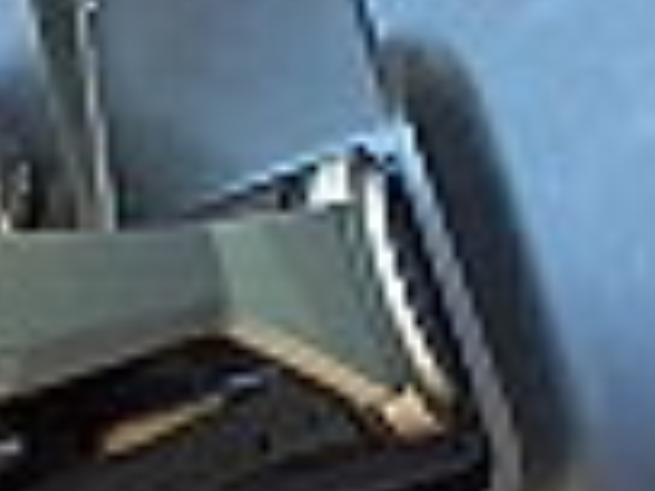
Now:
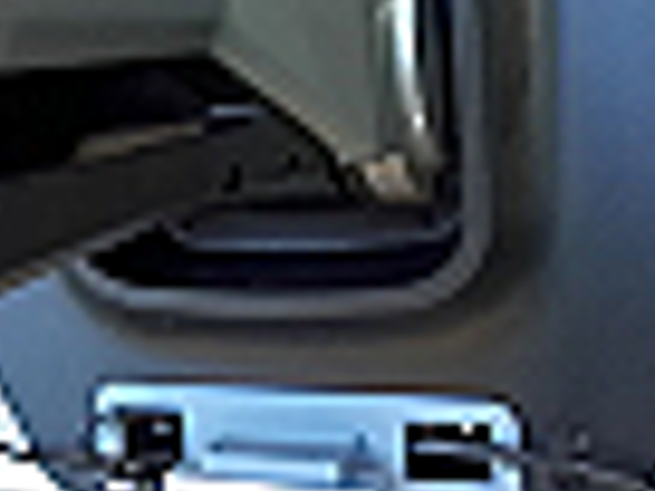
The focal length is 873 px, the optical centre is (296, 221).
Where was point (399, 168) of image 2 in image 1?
[416, 403]
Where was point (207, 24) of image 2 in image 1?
[211, 305]
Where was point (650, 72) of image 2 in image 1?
[624, 266]
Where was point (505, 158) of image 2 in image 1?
[514, 373]
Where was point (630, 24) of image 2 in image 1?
[593, 227]
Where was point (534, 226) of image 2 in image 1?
[559, 434]
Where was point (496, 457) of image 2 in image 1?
out of view
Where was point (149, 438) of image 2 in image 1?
out of view
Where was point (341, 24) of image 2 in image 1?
[331, 281]
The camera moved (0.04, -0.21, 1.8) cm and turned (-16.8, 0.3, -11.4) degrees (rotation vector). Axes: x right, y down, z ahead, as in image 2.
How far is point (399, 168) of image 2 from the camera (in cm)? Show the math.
In image 1: (416, 403)
Lens distortion: small
Without the rotation = (416, 403) rotated by (16.8, -0.3, 11.4) degrees = (397, 165)
Disparity in y = 165 - 168 = -3 px, too small to triangulate
Depth by eye ≈ 33.1 cm
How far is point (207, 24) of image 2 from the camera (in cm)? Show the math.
In image 1: (211, 305)
Lens distortion: small
Without the rotation = (211, 305) rotated by (16.8, -0.3, 11.4) degrees = (215, 29)
Disparity in x = 215 - 207 = 8 px, too small to triangulate
Depth by eye ≈ 23.8 cm
